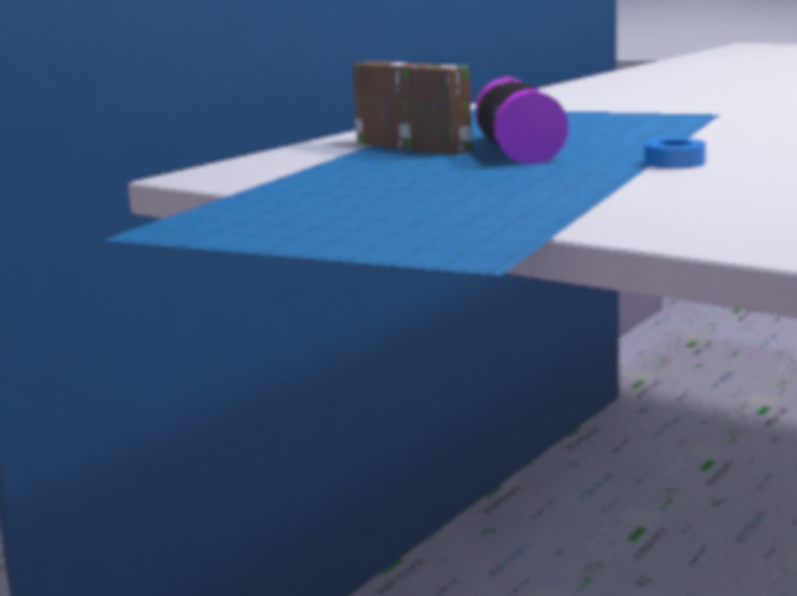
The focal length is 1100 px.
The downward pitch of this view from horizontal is 18°.
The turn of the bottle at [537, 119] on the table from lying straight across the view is 83°.
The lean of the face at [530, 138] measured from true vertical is 0°.
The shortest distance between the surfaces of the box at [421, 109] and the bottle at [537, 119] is 0.8 centimeters.
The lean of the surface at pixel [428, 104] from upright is 0°.
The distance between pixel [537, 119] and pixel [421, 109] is 14.1 centimeters.
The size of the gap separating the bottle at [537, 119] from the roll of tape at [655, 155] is 7.1 centimeters.
